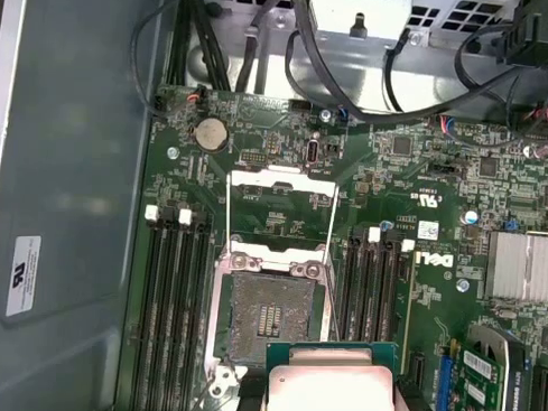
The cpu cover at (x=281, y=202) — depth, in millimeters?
About 286 mm.
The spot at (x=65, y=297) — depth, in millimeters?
About 212 mm.
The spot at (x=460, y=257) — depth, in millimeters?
About 279 mm.
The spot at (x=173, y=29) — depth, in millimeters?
About 312 mm.
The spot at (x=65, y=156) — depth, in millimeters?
About 194 mm.
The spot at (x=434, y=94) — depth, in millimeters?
About 300 mm.
